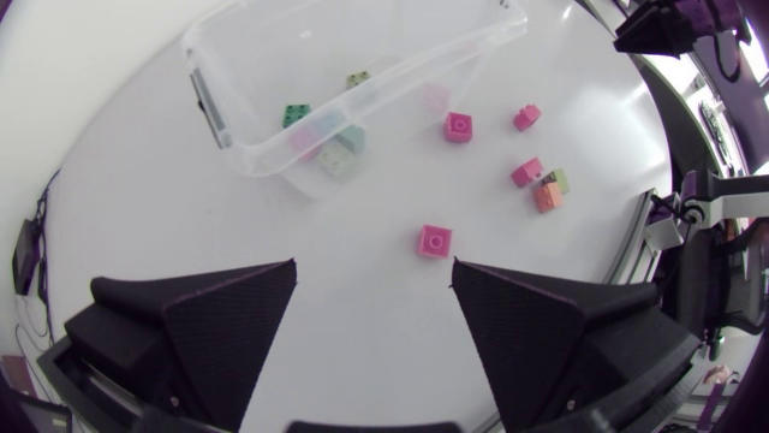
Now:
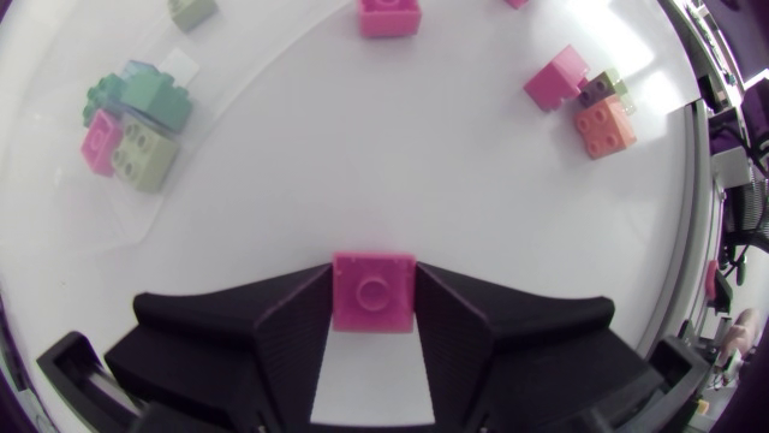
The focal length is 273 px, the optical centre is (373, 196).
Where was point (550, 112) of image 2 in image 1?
[522, 188]
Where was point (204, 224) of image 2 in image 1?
[364, 200]
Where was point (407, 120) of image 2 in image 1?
[457, 181]
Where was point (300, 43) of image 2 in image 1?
[419, 135]
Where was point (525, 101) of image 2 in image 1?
[510, 181]
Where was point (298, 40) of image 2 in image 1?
[418, 132]
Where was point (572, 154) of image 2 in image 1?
[528, 209]
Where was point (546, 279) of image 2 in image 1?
[505, 260]
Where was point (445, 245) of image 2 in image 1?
[463, 232]
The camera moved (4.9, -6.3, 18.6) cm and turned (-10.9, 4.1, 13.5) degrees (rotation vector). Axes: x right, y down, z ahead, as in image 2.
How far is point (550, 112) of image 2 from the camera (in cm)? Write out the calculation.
Same point in image 1: (522, 188)
Lens distortion: too large to triangulate
Depth ≈ 13.5 cm
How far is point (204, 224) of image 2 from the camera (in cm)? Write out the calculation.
Same point in image 1: (364, 200)
Lens distortion: too large to triangulate
Depth ≈ 12.0 cm
